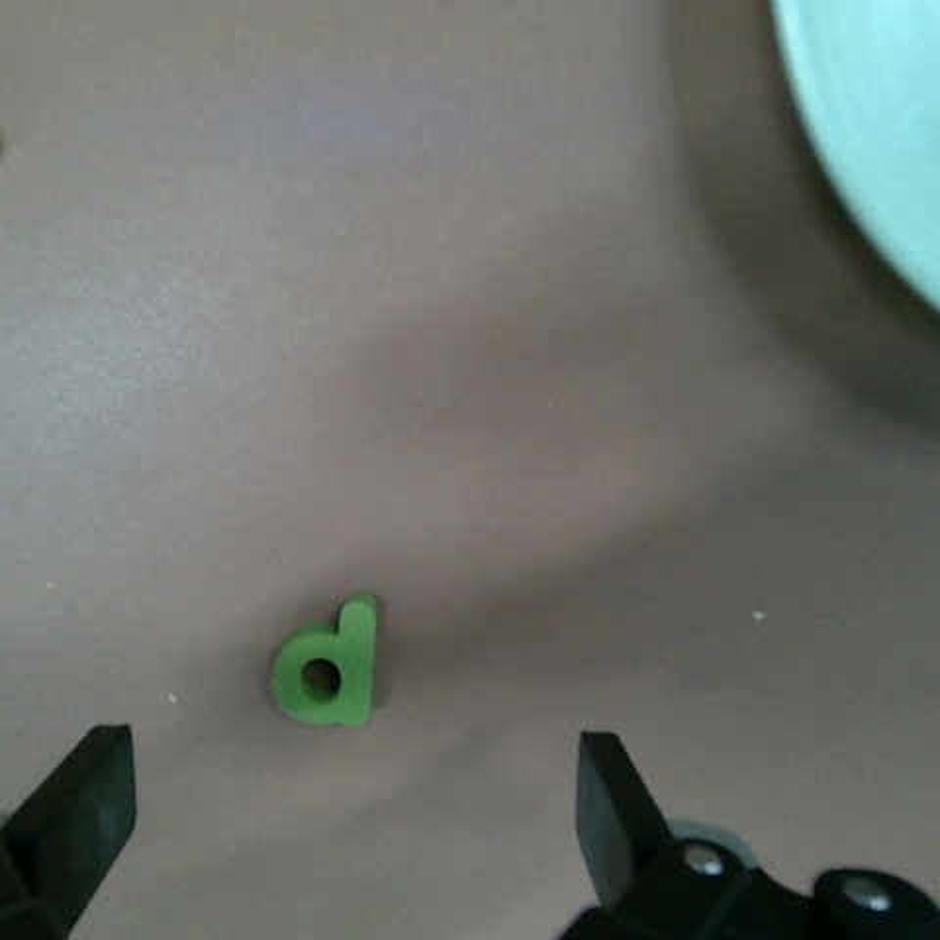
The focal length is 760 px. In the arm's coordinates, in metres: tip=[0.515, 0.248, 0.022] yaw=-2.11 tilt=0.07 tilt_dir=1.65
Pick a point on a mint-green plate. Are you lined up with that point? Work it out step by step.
Mint-green plate: at (913, 89)
Going straight down, the gripper lands at: (371, 705)
Gap right in the picture ≈ 0.114 m
Gap up in the picture ≈ 0.137 m
Picture right, in the arm's axes = (cos(yaw), sin(yaw)) = (cos(-2.11), sin(-2.11)) = (-0.513, -0.858)
Picture up, in the arm's axes = (-sin(yaw), cos(yaw)) = (0.858, -0.513)
Move = gap right * picture right + gap up * picture up = 0.114 * (-0.513, -0.858) + 0.137 * (0.858, -0.513) = (0.059, -0.168) m
New position = tip + move = (0.515, 0.248) + (0.059, -0.168) = (0.574, 0.080) m
Distance to move = sqrt(0.059^2 + (-0.168)^2) = 0.178 m
Lined up (within 0.02 m)? 0.178 >= 0.02, so no
